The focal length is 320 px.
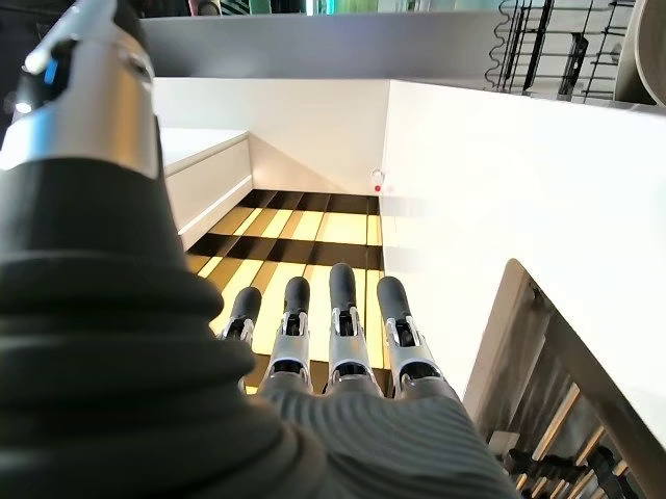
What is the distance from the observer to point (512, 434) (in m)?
0.28

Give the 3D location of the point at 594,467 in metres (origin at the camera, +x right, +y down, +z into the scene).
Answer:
(0.220, 0.180, 0.253)

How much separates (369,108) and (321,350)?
114.7 cm

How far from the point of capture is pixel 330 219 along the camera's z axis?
1533 millimetres

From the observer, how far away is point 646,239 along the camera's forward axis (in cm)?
12.4

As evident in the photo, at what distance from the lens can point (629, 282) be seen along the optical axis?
130 millimetres

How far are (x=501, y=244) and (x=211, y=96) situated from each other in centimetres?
174.8

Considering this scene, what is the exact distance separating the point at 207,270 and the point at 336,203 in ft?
2.56

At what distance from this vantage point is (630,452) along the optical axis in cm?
14.1

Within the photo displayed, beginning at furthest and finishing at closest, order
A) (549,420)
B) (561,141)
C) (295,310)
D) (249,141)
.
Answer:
(249,141) > (549,420) > (561,141) > (295,310)

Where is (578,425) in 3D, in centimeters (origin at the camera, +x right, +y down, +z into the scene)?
(20.0, 14.3, 24.6)

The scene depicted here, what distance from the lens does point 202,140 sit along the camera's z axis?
58.21 inches

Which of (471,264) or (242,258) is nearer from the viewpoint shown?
(471,264)

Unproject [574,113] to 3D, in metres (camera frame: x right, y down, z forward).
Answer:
(0.142, -0.064, 0.176)

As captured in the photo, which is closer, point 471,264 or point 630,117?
point 630,117

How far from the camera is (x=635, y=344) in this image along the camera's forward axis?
0.408 ft

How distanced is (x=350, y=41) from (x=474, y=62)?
0.69 metres

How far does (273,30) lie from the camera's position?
200.8 cm

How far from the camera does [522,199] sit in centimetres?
22.5

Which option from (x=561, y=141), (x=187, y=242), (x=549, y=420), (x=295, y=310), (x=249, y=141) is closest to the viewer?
(x=295, y=310)

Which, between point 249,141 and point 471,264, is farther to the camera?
point 249,141

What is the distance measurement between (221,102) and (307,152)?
0.52 metres

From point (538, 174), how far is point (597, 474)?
23.8cm
